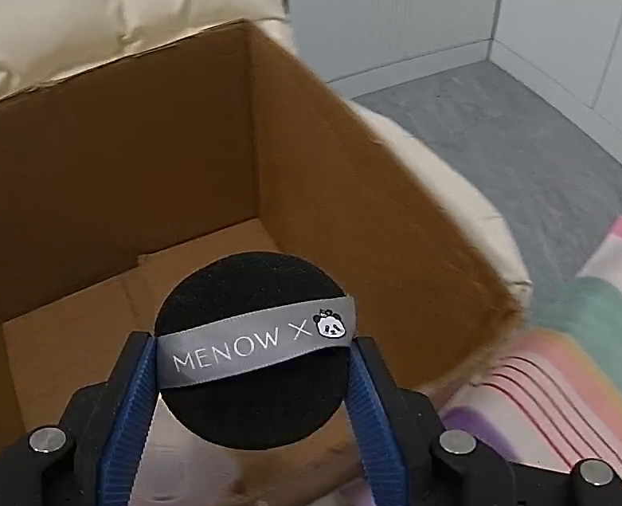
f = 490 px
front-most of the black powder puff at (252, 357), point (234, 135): black powder puff at (252, 357)
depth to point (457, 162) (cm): 117.2
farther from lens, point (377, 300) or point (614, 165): point (614, 165)
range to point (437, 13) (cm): 124.6
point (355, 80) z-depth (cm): 129.1
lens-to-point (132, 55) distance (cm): 29.4
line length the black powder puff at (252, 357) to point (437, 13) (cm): 138.5
